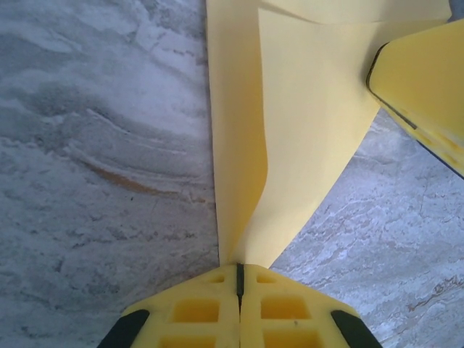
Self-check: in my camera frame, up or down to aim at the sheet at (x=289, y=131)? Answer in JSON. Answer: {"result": "up"}
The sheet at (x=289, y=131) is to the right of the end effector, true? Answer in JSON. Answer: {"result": true}
